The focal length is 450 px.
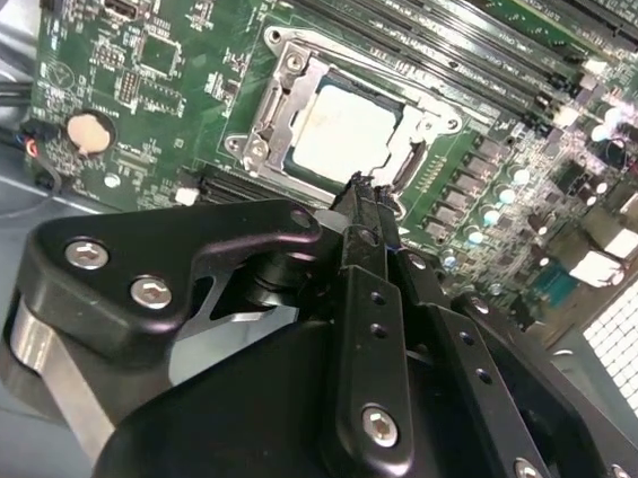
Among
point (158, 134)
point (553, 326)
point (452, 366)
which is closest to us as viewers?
point (452, 366)

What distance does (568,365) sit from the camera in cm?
23.6

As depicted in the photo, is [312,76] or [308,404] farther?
[312,76]

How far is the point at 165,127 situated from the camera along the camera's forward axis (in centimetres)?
22.3

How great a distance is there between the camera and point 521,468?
0.065m

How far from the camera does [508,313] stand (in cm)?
28.1

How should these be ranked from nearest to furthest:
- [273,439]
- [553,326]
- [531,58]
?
[273,439] < [531,58] < [553,326]

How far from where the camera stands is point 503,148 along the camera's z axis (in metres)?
0.224

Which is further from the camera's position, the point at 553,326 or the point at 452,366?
the point at 553,326

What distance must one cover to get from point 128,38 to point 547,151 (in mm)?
209

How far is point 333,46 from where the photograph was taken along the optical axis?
0.198 m

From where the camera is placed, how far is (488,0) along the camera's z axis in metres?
0.181

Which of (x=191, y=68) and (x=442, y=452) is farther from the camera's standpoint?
(x=191, y=68)

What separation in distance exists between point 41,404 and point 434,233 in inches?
8.00

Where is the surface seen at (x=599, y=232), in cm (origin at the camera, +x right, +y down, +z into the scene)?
(14.7, -0.3, 22.9)

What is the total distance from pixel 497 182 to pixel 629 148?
0.216 feet

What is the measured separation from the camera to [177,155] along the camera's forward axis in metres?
0.230

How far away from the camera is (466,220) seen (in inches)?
9.73

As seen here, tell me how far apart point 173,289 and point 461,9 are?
179 millimetres

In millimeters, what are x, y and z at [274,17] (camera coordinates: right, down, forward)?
(-19, -97, 194)

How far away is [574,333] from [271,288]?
212 mm

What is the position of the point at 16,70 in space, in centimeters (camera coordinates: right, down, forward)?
(-15.1, -8.4, 22.4)

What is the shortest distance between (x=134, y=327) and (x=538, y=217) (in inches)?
9.11
